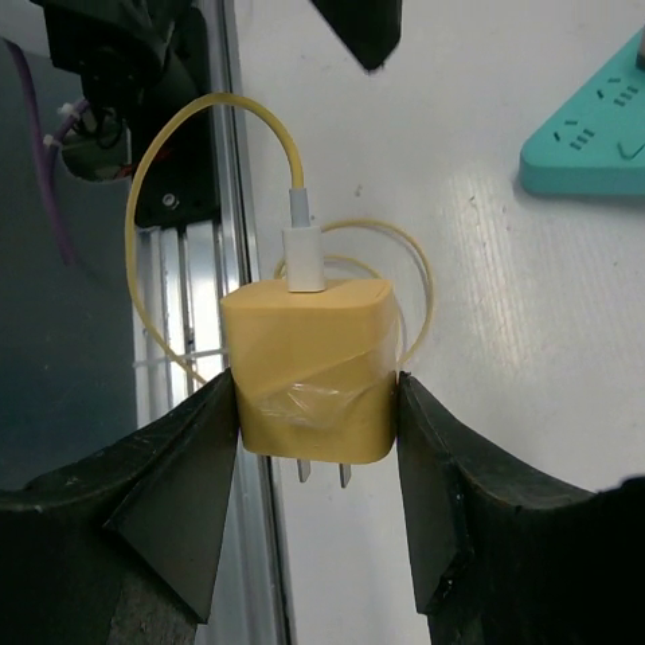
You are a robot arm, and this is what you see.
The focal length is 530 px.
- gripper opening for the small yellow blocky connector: 4.1 cm
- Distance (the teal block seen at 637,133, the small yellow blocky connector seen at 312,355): 31.3 cm
